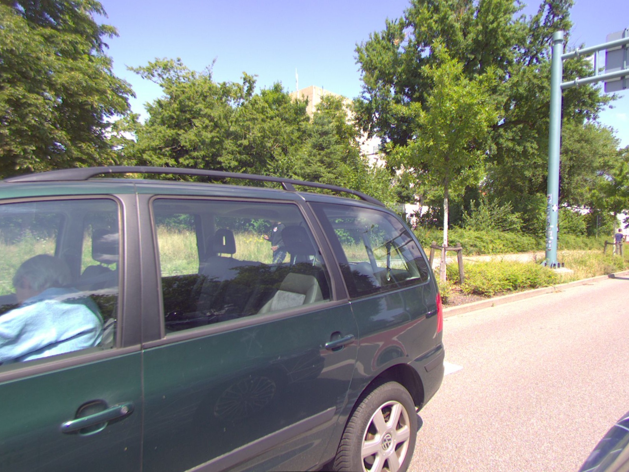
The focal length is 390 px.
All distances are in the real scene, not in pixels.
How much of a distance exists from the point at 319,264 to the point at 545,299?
7.49 meters

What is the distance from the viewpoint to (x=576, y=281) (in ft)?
38.0

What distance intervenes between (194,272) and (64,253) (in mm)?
1500

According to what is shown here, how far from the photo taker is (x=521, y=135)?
23450 millimetres

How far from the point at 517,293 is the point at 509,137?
17.5 m

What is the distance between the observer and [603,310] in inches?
299

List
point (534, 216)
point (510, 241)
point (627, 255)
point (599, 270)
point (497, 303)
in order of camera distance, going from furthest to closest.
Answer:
point (534, 216)
point (510, 241)
point (627, 255)
point (599, 270)
point (497, 303)

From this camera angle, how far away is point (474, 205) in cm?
2288

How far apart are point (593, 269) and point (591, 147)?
2505 cm

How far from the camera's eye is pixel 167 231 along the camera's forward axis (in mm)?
1708

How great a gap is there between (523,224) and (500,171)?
1660 centimetres

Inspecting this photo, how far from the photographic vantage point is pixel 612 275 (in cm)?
1375

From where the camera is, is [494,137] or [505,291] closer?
[505,291]

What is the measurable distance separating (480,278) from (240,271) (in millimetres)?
6941

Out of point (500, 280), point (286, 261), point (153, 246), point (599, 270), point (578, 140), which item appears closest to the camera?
point (153, 246)

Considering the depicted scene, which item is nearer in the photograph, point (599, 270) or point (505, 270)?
point (505, 270)

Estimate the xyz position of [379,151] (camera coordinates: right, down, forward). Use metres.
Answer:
(1.50, -1.90, 9.09)

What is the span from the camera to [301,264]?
3724 millimetres

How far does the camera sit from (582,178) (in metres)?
32.2

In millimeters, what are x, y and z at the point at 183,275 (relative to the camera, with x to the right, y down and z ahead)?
(-990, 286, 2945)

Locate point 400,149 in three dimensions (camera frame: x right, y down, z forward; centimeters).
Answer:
(187, -182, 856)

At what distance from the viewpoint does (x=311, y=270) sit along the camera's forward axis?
3.80 m

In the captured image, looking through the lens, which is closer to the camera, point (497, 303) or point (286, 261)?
point (286, 261)
